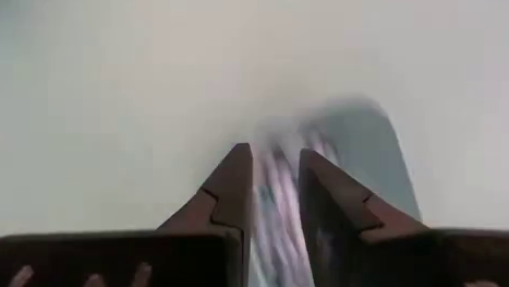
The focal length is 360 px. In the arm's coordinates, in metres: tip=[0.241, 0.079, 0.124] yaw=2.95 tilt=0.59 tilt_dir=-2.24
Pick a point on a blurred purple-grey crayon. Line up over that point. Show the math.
Blurred purple-grey crayon: at (275, 200)
Going straight down, the gripper lands at: (204, 160)
Gap right in the image ~ 0.047 m
Gap up in the image ~ -0.026 m
Image right, in the arm's axes = (cos(yaw), sin(yaw)) = (cos(2.95), sin(2.95)) = (-0.982, 0.190)
Image up, in the arm's axes = (-sin(yaw), cos(yaw)) = (-0.190, -0.982)
Move = gap right * image right + gap up * image up = 0.047 * (-0.982, 0.190) + (-0.026) * (-0.190, -0.982) = (-0.041, 0.034) m
New position = tip + move = (0.241, 0.079) + (-0.041, 0.034) = (0.200, 0.113) m
Length of the move = sqrt((-0.041)**2 + 0.034**2) = 0.053 m
Lined up to begin with (within 0.02 m)? 0.053 >= 0.02, so no
